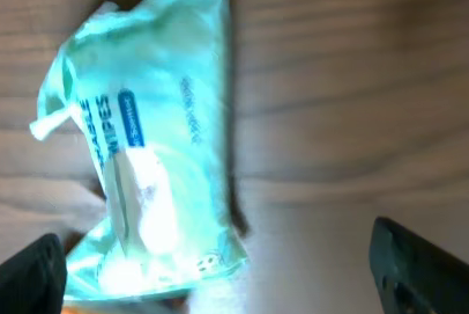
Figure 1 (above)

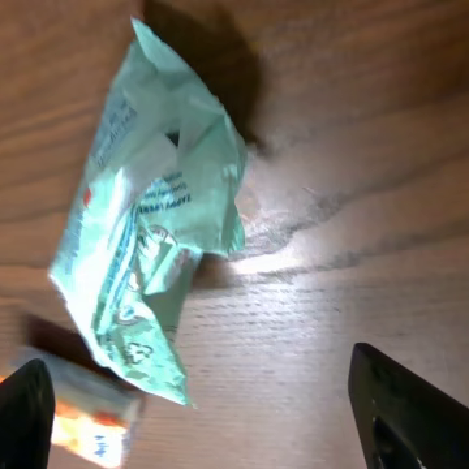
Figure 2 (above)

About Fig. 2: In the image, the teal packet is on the left.
